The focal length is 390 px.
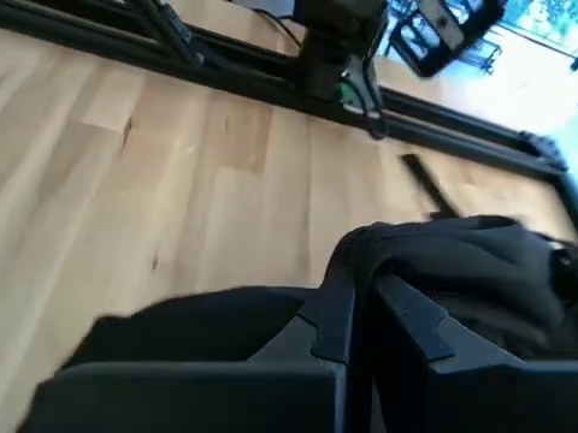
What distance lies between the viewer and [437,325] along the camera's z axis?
0.221ft

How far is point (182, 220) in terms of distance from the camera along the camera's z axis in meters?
0.323

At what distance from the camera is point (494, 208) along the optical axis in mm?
453

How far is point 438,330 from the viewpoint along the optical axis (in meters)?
0.065

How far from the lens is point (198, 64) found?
41.4 cm

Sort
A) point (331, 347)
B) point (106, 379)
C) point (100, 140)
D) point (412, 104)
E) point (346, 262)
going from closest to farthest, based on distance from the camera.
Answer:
point (106, 379) → point (331, 347) → point (346, 262) → point (100, 140) → point (412, 104)

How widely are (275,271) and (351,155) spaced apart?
178mm

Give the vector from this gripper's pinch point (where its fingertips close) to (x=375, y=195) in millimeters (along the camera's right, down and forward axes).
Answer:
(71, -41, 300)

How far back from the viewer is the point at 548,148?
0.536 metres

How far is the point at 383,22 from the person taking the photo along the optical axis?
359mm

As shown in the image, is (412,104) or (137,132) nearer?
(137,132)

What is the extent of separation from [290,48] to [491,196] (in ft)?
1.061

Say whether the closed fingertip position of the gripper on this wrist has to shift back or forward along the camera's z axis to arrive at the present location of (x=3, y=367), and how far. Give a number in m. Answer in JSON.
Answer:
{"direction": "forward", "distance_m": 0.126}

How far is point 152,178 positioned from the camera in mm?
338

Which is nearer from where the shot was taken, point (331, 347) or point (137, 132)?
point (331, 347)

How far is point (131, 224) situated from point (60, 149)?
0.291 ft

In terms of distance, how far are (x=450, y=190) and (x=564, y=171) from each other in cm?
21.5

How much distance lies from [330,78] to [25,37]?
0.295m

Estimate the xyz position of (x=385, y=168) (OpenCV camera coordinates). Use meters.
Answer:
(0.111, -0.054, 0.438)

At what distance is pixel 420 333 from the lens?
0.064m

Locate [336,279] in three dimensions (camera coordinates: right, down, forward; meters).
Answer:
(0.012, 0.015, 0.093)

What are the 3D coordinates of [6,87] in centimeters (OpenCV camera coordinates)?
(-23.6, -10.9, 34.8)

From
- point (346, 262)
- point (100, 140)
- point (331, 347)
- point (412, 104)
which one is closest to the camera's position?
point (331, 347)

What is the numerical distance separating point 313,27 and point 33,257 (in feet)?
1.046

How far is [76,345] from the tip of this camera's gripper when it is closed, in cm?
21.3

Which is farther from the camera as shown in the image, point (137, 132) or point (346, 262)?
point (137, 132)

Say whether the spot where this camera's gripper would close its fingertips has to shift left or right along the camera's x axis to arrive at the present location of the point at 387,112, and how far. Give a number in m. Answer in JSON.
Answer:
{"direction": "right", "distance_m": 0.105}
